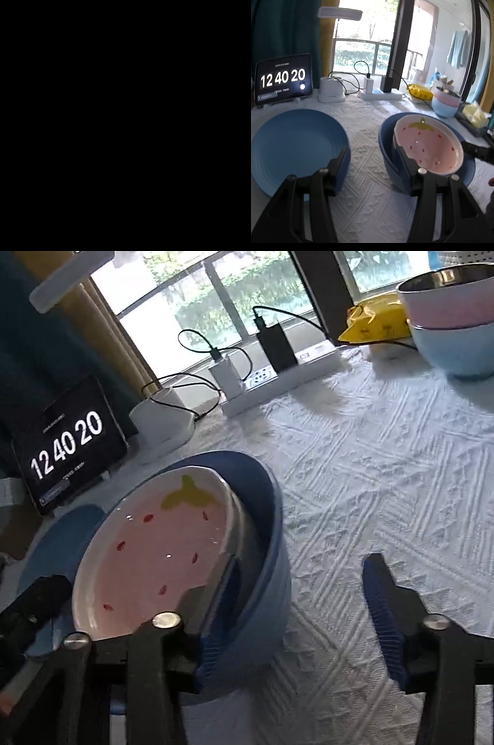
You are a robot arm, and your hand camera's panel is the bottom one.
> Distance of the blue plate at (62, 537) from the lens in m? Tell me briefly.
That's 0.375 m.
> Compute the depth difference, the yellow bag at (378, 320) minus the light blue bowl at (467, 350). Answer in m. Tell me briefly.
Around 0.123 m deeper.
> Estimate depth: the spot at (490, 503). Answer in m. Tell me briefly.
0.158 m or so.
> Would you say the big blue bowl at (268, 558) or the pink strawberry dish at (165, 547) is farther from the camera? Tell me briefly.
The pink strawberry dish, I'd say.
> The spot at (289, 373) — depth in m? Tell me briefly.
Close to 0.416 m.
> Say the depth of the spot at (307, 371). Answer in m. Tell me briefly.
That's 0.413 m.
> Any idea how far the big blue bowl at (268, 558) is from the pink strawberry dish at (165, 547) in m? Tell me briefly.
0.117 m or so.
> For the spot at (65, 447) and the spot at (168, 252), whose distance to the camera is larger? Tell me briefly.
The spot at (168, 252) is further.
